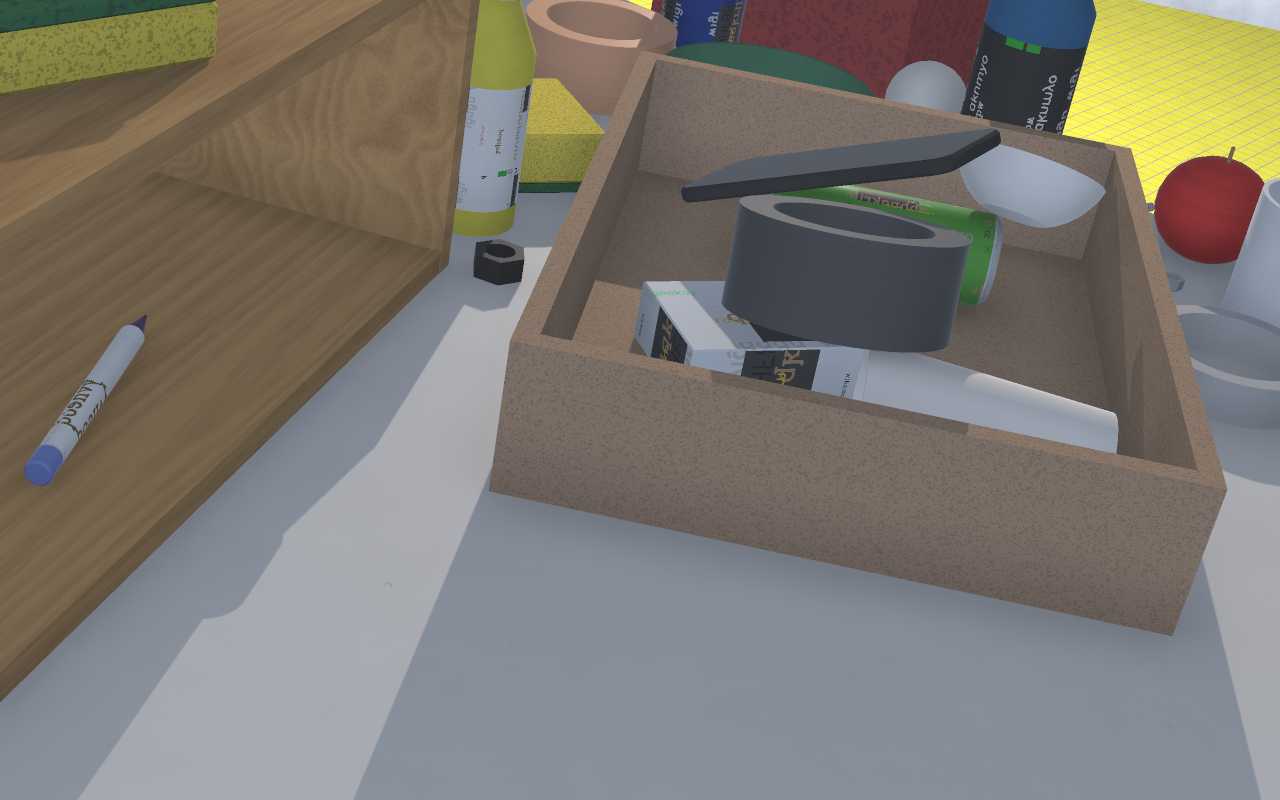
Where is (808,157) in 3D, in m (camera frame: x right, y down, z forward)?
(0.091, -0.131, 0.986)

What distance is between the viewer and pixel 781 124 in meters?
1.103

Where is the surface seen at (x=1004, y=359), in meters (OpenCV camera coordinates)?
(0.196, -0.022, 0.980)

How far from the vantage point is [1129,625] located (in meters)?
0.779

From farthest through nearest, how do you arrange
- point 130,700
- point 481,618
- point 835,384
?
point 835,384, point 481,618, point 130,700

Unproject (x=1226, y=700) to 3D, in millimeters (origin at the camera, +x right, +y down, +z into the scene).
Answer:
(240, 123, 744)

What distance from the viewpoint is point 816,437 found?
757 mm

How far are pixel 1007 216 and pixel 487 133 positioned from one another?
0.291 metres

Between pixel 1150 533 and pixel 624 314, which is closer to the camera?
pixel 1150 533

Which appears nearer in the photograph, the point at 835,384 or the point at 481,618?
the point at 481,618

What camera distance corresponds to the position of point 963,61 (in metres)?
2.571

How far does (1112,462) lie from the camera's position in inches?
29.40

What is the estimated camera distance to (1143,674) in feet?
2.463

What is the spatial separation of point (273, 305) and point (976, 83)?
51.0 cm

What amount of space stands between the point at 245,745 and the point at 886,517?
0.288m

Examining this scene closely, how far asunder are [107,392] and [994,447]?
1.227 ft

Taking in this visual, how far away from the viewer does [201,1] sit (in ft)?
2.213

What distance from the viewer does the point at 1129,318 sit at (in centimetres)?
94.5

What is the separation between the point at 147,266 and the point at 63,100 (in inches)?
10.42

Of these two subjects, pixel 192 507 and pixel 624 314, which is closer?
pixel 192 507

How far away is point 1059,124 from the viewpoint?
1166mm

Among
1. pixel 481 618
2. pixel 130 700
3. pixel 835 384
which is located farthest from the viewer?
pixel 835 384

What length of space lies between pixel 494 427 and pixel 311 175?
0.210 meters
